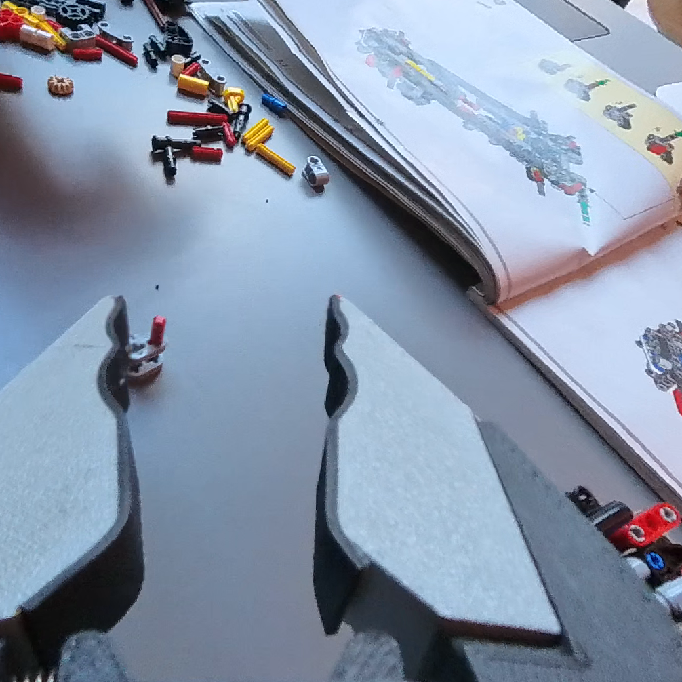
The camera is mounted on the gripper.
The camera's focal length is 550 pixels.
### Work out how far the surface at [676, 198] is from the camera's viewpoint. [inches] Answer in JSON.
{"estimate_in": 13.5}

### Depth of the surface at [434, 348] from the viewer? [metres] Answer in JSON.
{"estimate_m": 0.245}

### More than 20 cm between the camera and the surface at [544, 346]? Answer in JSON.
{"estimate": true}

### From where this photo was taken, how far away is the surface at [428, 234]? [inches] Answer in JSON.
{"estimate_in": 11.4}

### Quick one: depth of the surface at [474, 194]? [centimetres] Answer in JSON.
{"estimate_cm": 28.4}

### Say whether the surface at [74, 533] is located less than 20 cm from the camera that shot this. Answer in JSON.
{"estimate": true}

